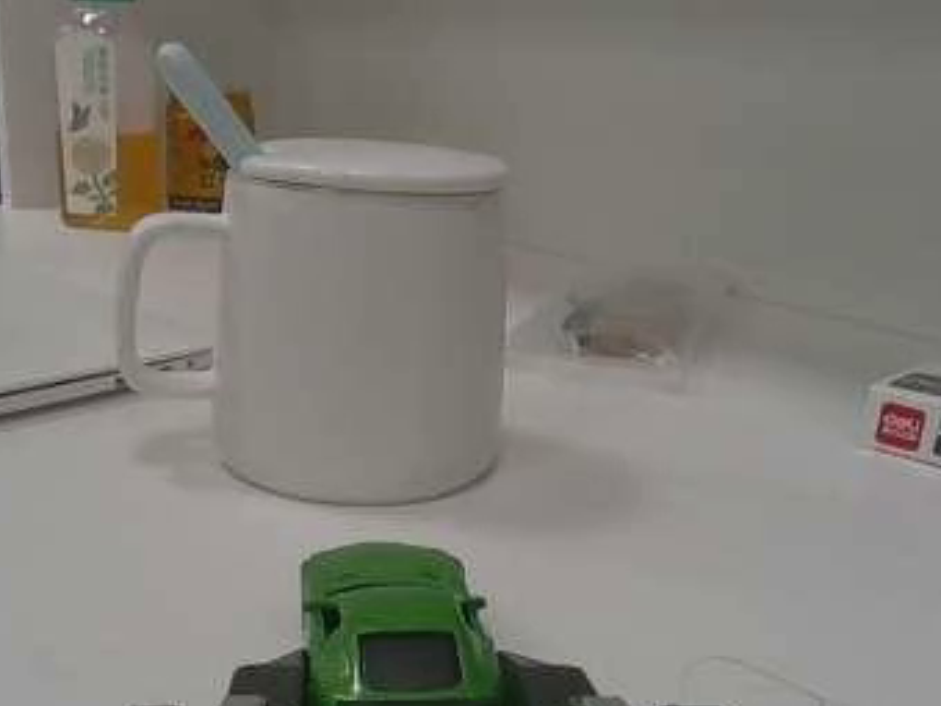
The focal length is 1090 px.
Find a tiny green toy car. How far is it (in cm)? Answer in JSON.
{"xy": [405, 668], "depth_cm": 19.6}
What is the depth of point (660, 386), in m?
0.443
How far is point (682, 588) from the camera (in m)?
0.275
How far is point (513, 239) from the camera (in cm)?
74.1
